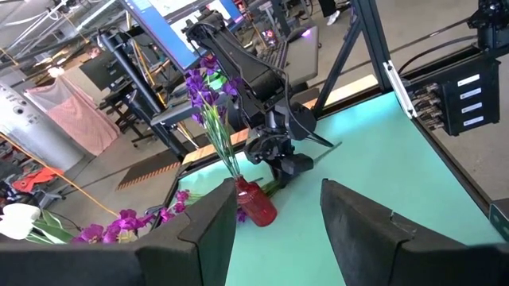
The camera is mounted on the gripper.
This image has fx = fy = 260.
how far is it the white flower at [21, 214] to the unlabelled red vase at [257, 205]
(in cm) approx. 39.2 centimetres
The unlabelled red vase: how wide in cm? approx. 5.5 centimetres
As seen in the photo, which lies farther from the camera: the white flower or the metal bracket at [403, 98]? the metal bracket
